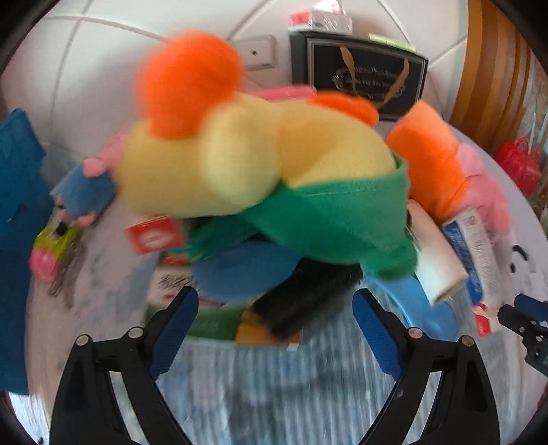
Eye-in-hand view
Query: Would you say the red label @ [154, 238] lies more than 40 millimetres from where the camera is? Write 1 for yes and 0 for no.
Result: 1
Query: Would you say the point at [114, 202] lies more than 600 millimetres from where the camera is? Write 1 for yes and 0 for no.
Result: 0
Query: Would you say the point at [381, 78] lies more than 600 millimetres from where the camera is? Write 1 for yes and 0 for no.
Result: 0
Query: Would you say the striped cloth @ [267, 383] lies more than 55 millimetres from where the camera is? Write 1 for yes and 0 for no.
Result: 1
Query: Would you say the point at [337, 84] lies more than 180 millimetres from where the camera is? Write 1 for yes and 0 for no.
Result: 1
